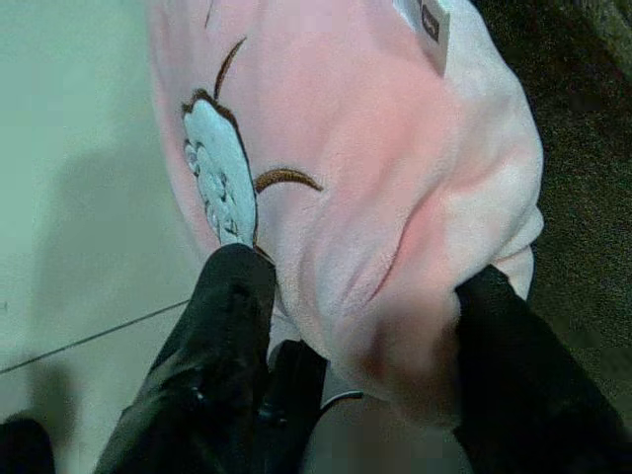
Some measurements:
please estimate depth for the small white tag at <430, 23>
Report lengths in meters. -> 0.077 m
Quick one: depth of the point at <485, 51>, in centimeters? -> 8.1 cm
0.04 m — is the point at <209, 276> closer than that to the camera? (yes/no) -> No
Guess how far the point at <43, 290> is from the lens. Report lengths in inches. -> 18.2 in
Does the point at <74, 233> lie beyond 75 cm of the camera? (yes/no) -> No
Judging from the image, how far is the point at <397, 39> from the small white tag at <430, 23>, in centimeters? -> 0.7 cm
